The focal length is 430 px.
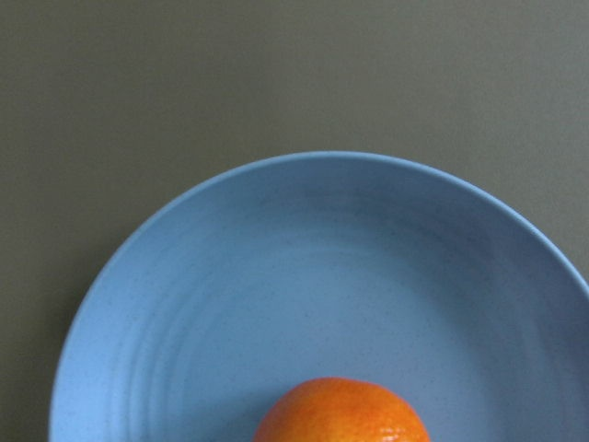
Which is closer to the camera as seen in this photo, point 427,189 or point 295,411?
point 295,411

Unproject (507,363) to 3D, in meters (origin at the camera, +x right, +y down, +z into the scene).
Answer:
(0.089, 0.060, 0.178)

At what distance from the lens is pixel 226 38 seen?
202mm

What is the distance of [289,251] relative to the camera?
0.622ft

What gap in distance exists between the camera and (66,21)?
21.0 cm

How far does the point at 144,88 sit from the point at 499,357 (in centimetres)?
20.1

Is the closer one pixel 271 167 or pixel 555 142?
pixel 271 167

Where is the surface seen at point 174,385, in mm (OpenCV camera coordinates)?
(-54, 74, 191)

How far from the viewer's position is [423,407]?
18.2cm

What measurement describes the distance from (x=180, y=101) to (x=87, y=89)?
4.7 cm

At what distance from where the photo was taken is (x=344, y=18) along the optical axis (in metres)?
0.198

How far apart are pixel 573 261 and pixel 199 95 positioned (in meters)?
0.185

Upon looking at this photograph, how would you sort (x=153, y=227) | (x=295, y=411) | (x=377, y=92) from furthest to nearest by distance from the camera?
(x=377, y=92), (x=153, y=227), (x=295, y=411)

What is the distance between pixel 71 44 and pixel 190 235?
118 millimetres

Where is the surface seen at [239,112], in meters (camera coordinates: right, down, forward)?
(-0.026, -0.050, 0.200)

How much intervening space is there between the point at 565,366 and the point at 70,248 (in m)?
0.222

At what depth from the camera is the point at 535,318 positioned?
6.75 inches

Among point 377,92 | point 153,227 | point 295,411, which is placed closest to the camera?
point 295,411

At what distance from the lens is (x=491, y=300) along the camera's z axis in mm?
178

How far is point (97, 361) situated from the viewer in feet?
0.588

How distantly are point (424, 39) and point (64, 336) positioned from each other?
8.62 inches

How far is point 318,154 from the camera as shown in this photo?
16.6 cm
